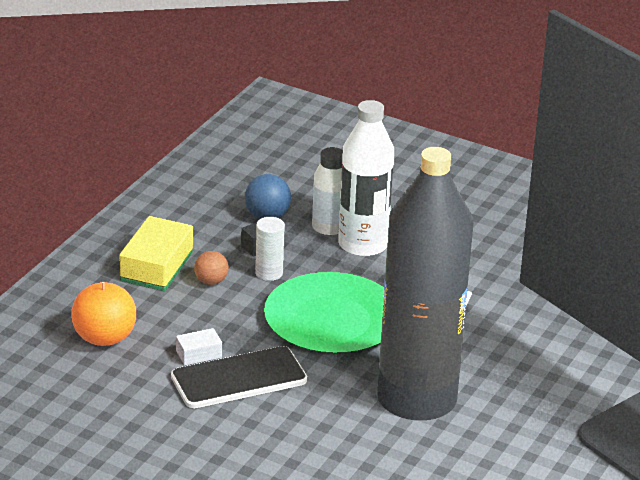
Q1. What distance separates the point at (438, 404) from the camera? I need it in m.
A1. 2.37 metres.

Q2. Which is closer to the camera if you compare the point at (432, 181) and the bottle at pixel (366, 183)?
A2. The point at (432, 181).

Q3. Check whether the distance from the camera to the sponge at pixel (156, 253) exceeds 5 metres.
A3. No.

